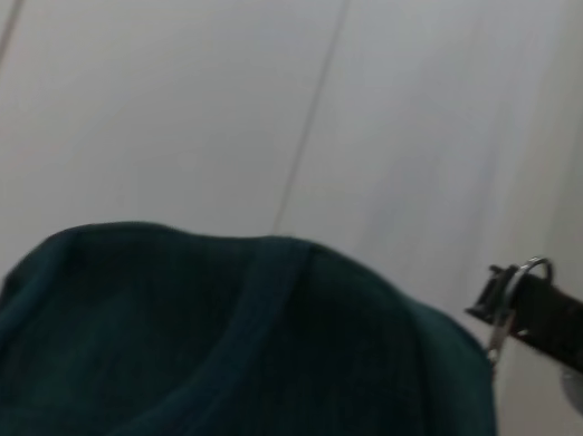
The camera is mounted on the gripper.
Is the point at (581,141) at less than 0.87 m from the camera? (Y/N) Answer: N
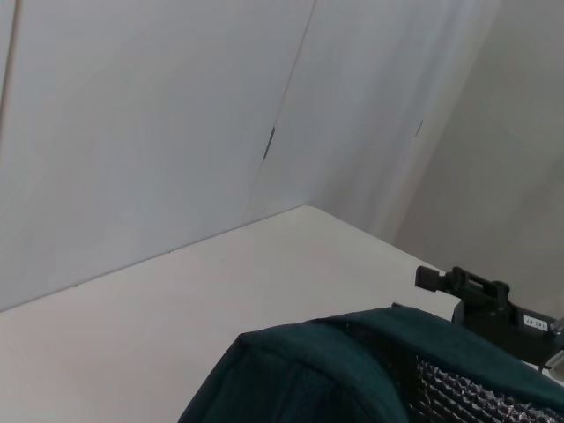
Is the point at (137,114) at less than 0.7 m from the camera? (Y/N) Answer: Y
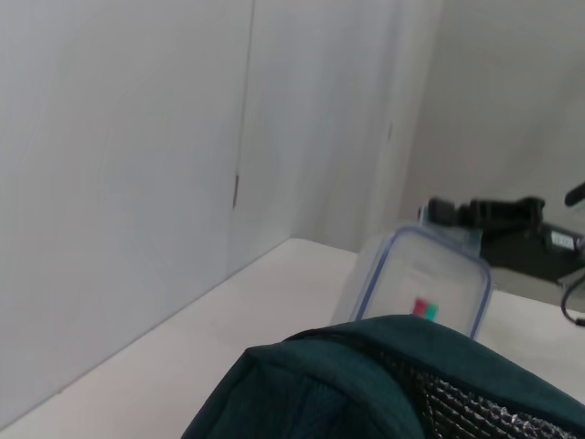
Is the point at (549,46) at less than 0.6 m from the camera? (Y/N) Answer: N
